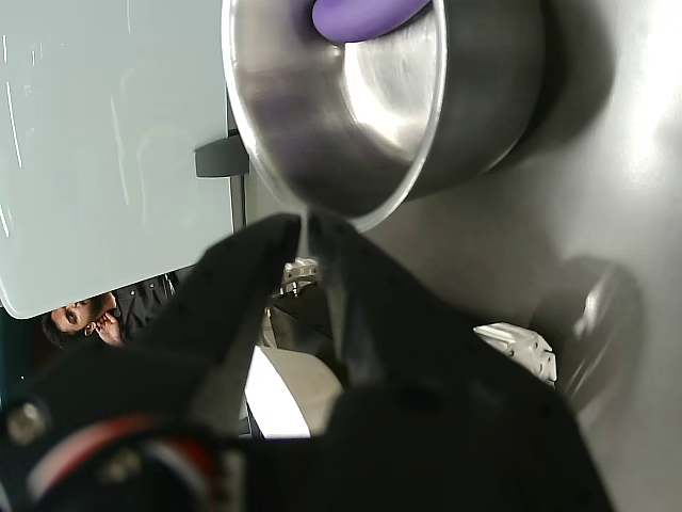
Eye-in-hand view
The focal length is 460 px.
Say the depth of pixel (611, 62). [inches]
6.7 in.

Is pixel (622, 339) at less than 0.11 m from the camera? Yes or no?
No.

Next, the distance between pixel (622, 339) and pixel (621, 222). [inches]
2.6 in.

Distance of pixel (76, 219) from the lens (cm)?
51.0 cm.

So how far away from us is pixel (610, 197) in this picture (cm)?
19.9 cm.

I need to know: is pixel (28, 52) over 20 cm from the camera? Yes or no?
Yes.

